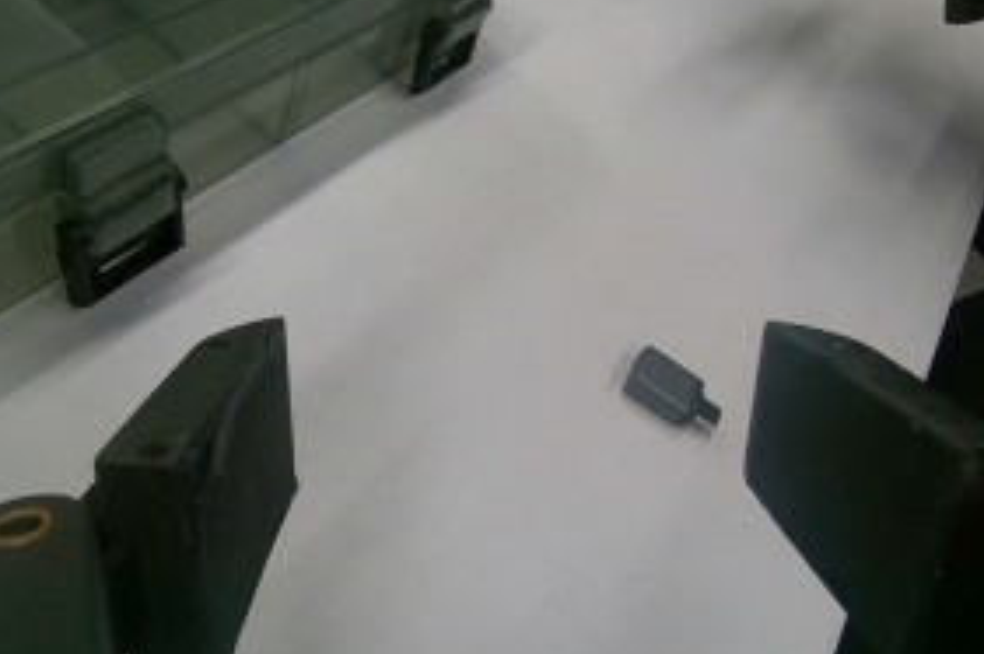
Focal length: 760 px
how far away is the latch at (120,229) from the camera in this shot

146 millimeters.

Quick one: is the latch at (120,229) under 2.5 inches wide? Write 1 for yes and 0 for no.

1

